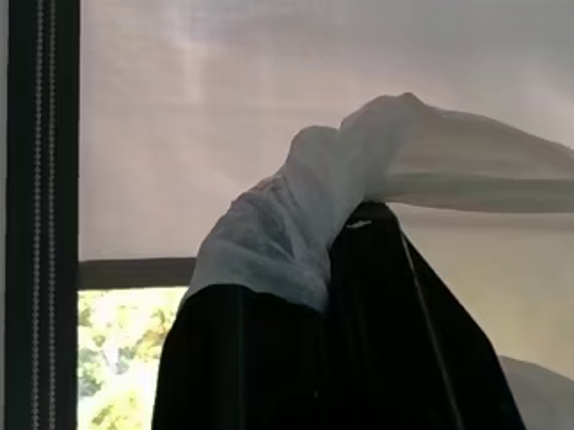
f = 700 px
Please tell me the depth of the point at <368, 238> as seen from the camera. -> The camera is 78 millimeters from the point at <368, 238>.
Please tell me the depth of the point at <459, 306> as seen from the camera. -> The camera is 75 millimeters from the point at <459, 306>.
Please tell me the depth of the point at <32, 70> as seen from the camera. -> The camera is 594 millimeters from the point at <32, 70>.
